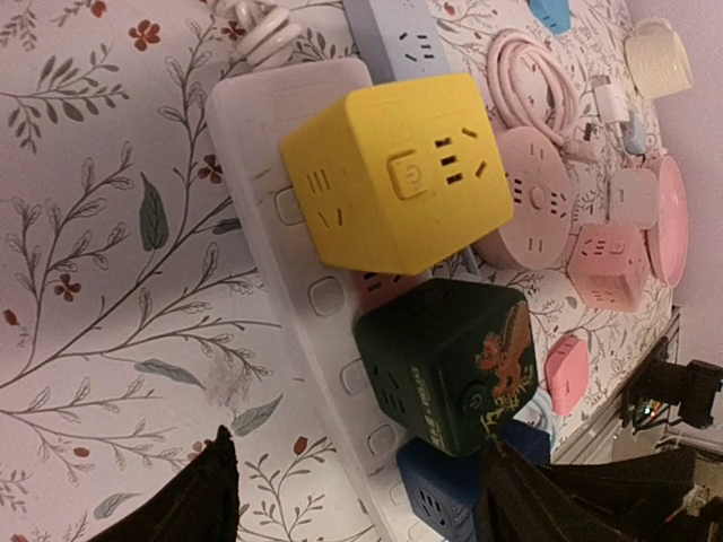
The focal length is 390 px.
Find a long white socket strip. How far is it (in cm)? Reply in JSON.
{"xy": [254, 107], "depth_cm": 14.5}
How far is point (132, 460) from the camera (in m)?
0.15
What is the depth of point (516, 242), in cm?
23.1
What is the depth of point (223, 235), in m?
0.17
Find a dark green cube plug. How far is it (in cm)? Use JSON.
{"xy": [447, 350], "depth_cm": 12.6}
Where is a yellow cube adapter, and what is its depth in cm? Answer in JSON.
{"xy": [395, 169], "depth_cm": 11.0}
